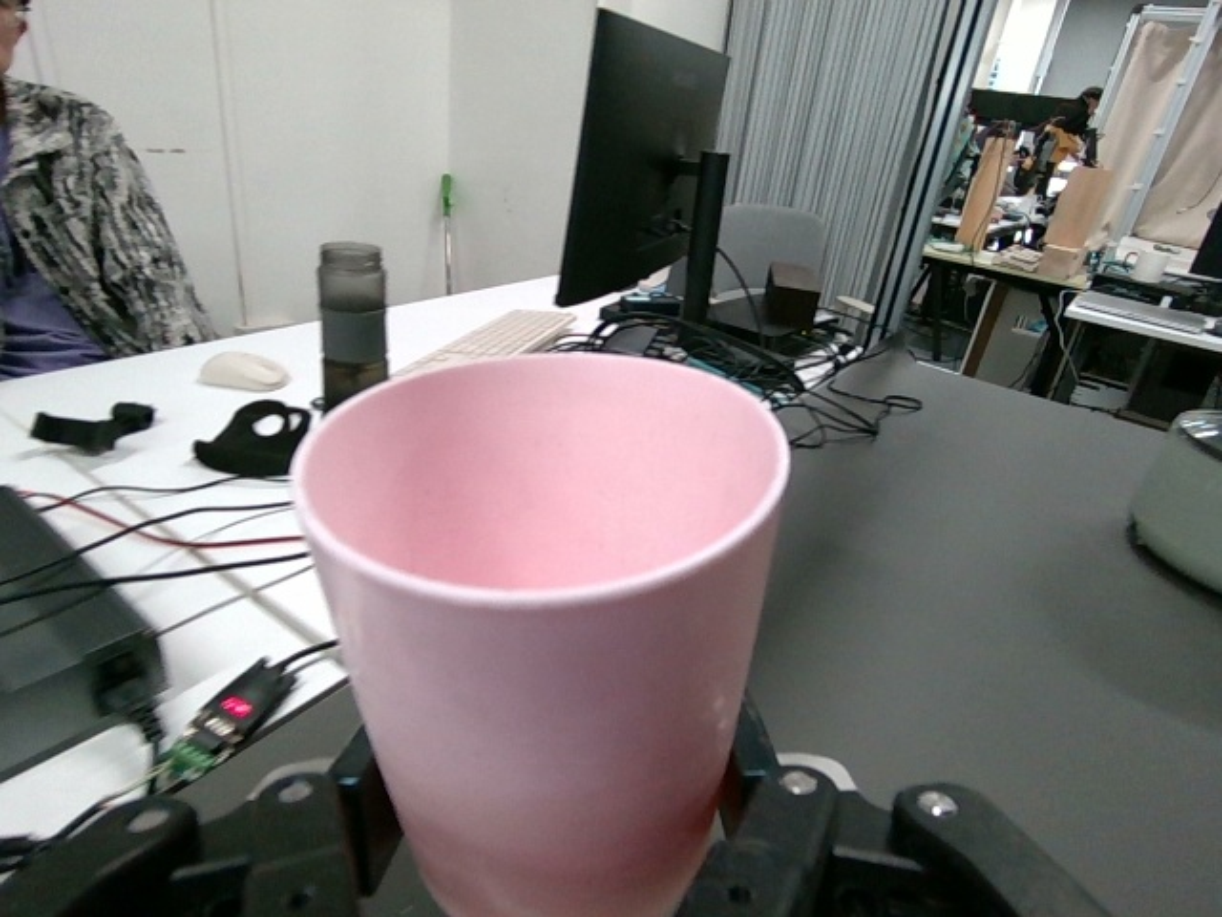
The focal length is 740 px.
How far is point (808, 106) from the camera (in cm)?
234.0
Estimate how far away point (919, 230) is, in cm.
127.7
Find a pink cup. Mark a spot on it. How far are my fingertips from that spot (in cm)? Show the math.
Where the fingertips would meet: pixel (570, 746), depth ≈ 16.4 cm
Pink cup: pixel (541, 533), depth ≈ 15.1 cm
Forward = object depth − fingertip depth = 15.1 − 16.4 = -1.3 cm
Right of the fingertips ≈ -0.5 cm
Down from the fingertips ≈ -4.8 cm
Straight-line distance = √(forward² + right² + down²) = √((-1.3)² + (-0.5)² + (-4.8)²) = 5.0 cm
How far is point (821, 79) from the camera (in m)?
2.296
